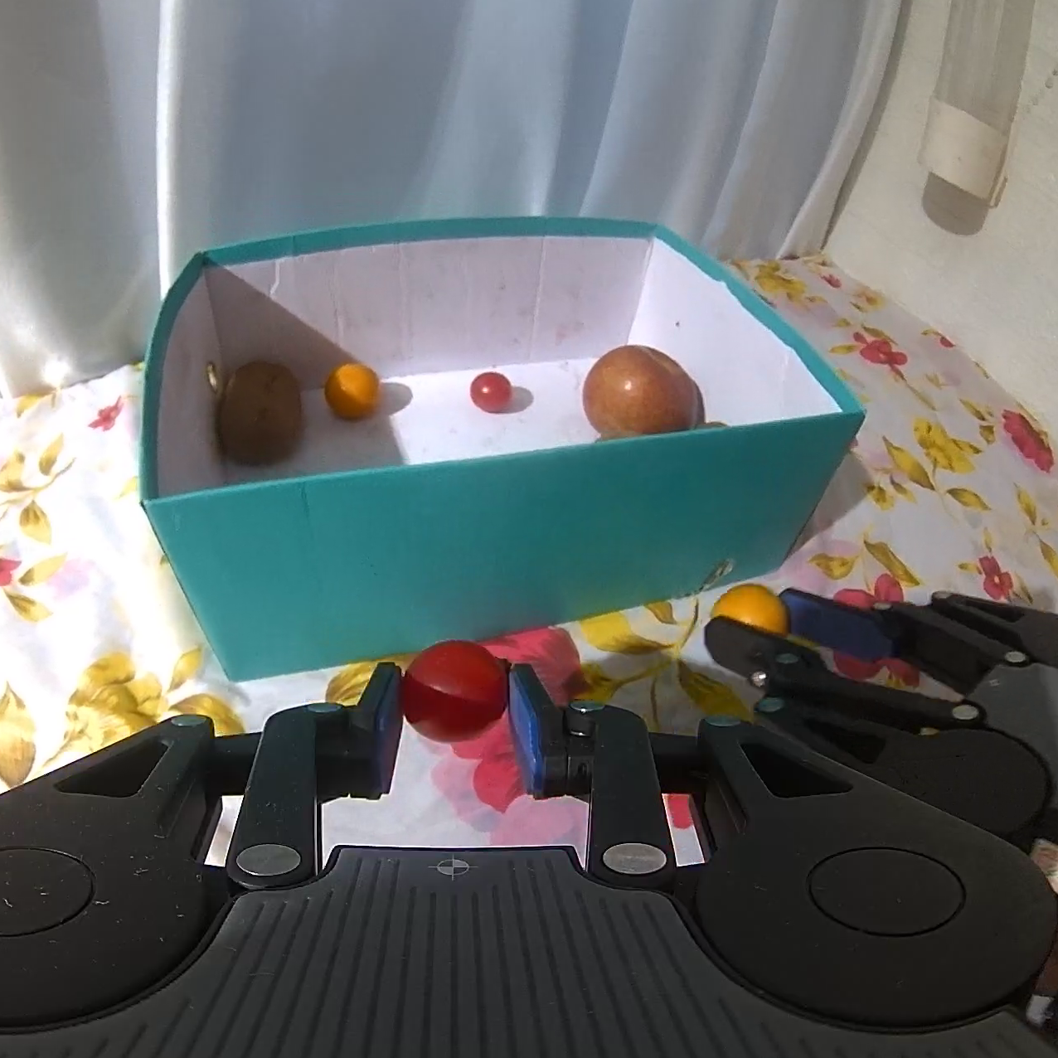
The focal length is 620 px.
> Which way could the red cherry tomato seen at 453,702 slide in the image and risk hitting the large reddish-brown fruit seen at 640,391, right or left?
right
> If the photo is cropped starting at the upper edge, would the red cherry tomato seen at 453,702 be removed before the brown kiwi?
no
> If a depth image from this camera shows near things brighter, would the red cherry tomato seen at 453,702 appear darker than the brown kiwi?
no
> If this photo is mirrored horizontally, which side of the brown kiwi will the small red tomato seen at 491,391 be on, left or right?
left
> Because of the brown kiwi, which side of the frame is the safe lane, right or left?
right
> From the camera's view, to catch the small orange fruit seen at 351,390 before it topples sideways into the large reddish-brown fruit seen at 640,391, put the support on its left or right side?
right
